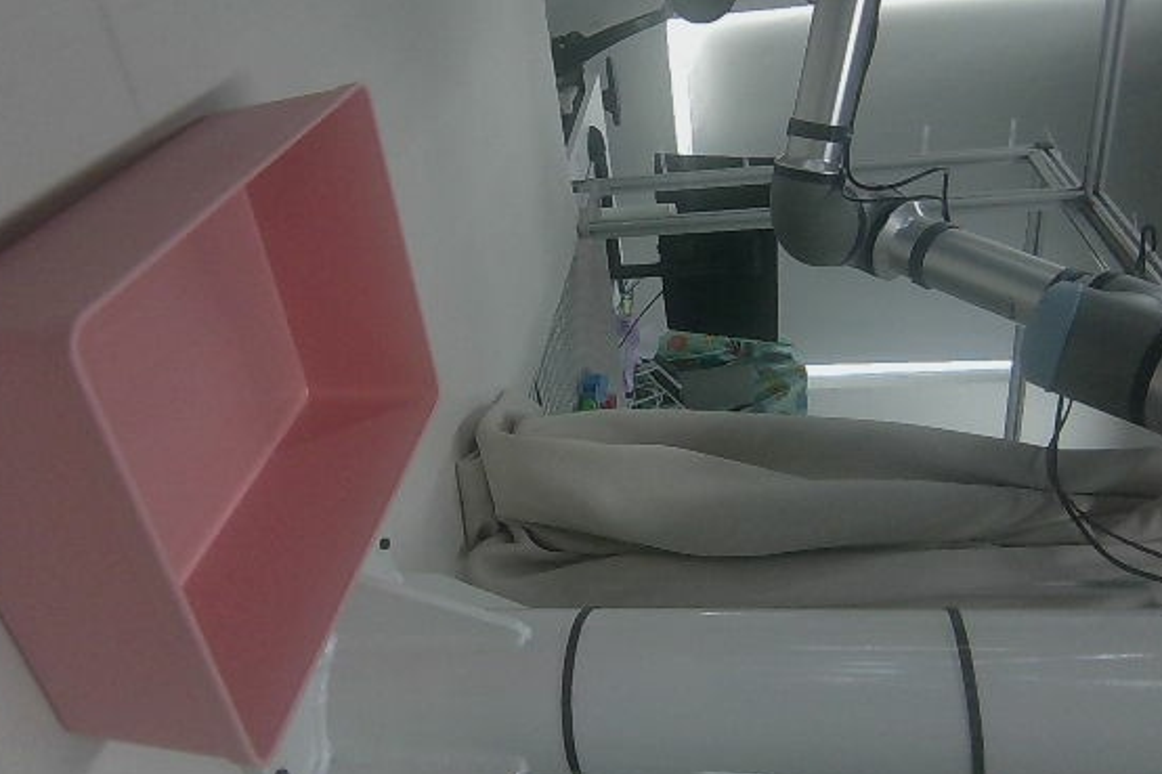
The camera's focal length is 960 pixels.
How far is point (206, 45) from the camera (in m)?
0.616
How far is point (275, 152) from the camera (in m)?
0.488
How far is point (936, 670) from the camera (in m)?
0.622
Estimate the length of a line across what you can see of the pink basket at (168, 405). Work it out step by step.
True size ≈ 25.1 cm
Edge pixels: (92, 196), (335, 617)
Size in the image = √((335 - 92)² + (617 - 196)²) = 486 px
